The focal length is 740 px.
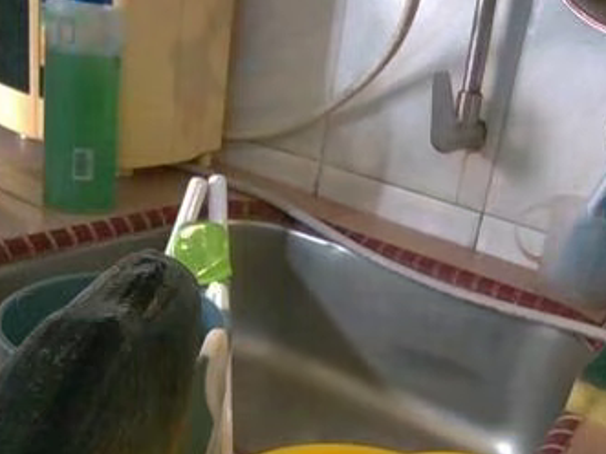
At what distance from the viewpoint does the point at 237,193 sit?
779 mm

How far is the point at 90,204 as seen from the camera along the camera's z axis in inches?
25.75

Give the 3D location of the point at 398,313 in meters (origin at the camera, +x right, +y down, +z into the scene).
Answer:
(0.089, 0.080, 0.669)

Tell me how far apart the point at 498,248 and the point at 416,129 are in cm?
14.3

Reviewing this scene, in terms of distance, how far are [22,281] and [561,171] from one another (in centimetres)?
45.8

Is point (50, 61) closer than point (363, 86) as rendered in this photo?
Yes

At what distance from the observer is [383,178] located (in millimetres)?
758

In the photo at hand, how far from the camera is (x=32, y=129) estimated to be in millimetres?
787

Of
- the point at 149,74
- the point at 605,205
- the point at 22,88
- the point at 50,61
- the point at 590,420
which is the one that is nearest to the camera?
the point at 590,420

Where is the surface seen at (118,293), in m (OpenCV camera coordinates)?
(-0.021, 0.008, 0.087)

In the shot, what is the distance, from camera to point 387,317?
0.68 metres

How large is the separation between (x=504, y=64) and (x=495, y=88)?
0.075 ft

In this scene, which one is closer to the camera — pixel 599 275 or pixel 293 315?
pixel 599 275

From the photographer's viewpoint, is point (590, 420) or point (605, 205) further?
point (605, 205)

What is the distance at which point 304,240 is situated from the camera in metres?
0.72

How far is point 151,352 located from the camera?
0.267 feet

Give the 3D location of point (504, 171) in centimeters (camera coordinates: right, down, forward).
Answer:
(19.0, -5.3, 68.0)

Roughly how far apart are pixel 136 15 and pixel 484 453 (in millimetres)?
499

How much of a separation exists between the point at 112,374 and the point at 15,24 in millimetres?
786

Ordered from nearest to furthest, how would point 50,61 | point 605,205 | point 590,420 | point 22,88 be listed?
point 590,420 < point 605,205 < point 50,61 < point 22,88

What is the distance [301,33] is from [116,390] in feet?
2.46

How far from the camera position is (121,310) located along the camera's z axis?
0.268ft

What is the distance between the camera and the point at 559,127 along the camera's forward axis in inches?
25.27
